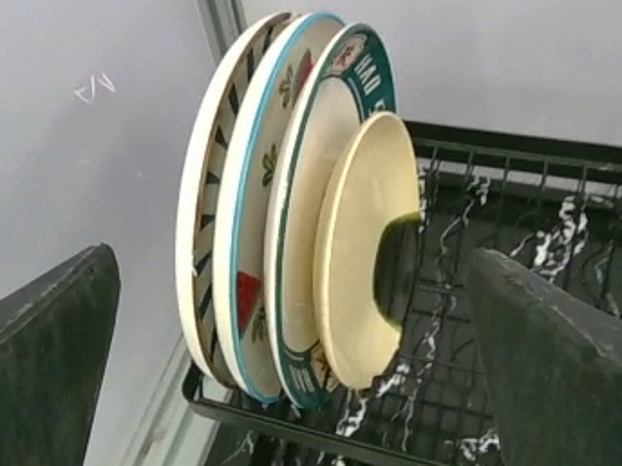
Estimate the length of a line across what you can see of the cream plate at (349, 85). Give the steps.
Real size ≈ 18.0 cm
Edge pixels: (282, 383), (359, 26)
Apparent size = √((359 - 282)² + (383 - 26)²) = 365 px
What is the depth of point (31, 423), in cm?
10.2
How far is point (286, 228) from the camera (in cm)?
31.9
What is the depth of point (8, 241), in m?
0.447
